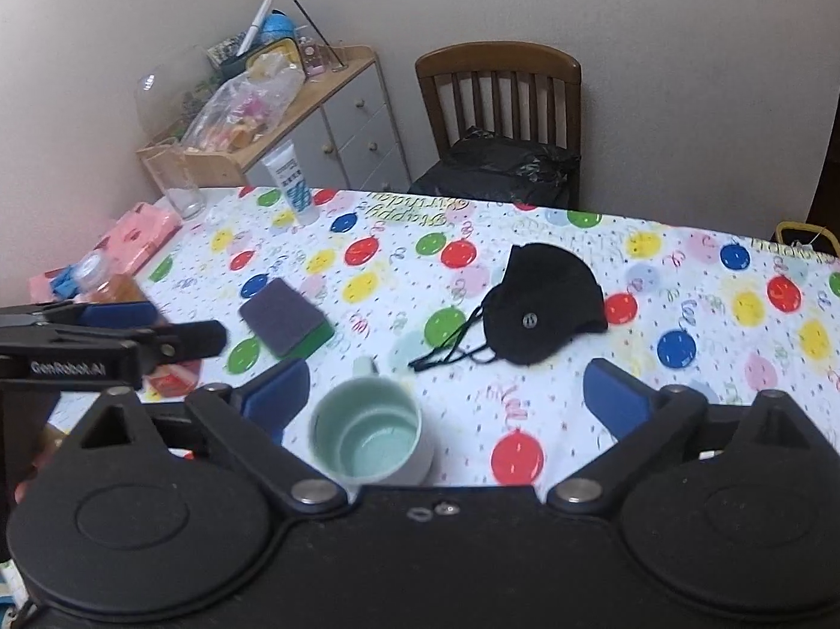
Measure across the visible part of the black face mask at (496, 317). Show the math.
True size: about 16.2 cm
Opposite edges: (442, 343), (592, 273)
Size in pixels = sqrt((592 - 442)^2 + (343 - 273)^2) = 166 px
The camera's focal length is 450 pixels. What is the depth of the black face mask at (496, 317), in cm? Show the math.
Depth = focal length * true size / size in pixels = 450 * 16.2 / 166 = 43.9 cm
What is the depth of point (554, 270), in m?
0.432
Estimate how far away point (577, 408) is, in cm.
34.8
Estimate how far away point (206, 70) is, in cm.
92.7
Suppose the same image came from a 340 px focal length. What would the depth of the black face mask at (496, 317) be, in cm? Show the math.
Depth = focal length * true size / size in pixels = 340 * 16.2 / 166 = 33.2 cm
